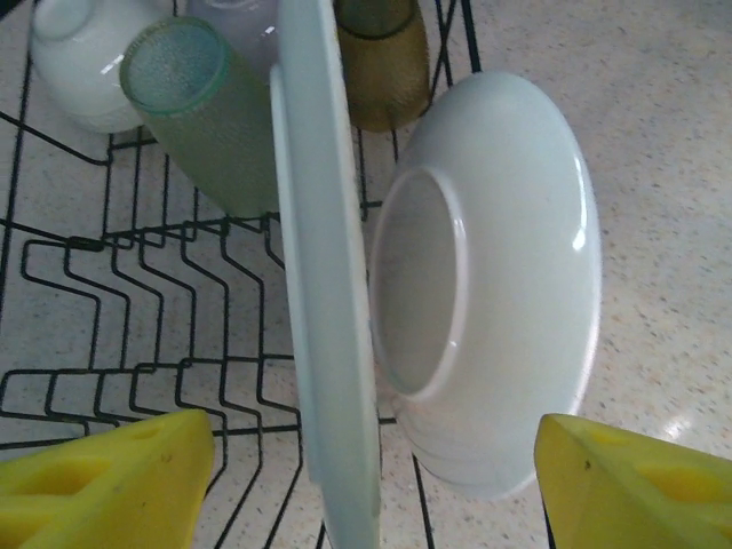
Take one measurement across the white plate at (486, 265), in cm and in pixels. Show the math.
Physical size ≈ 17.2 cm
Edges: (486, 73), (486, 496)
Apparent size = 496 - 73 = 423 px
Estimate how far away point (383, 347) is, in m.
0.243
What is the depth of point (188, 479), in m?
0.083
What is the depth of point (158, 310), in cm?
34.0
